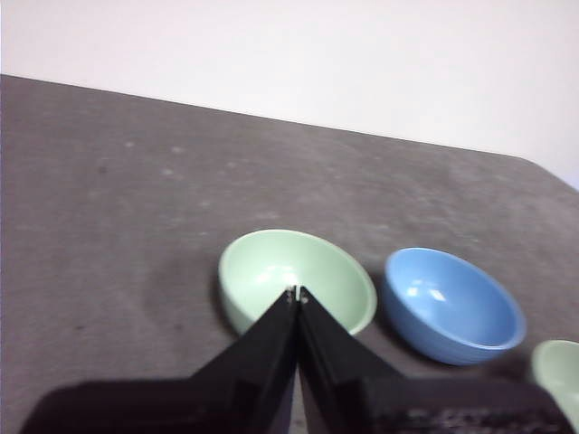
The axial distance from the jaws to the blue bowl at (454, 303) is 0.28 m.
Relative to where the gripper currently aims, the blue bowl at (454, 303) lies 0.18 m to the right and 0.18 m down.
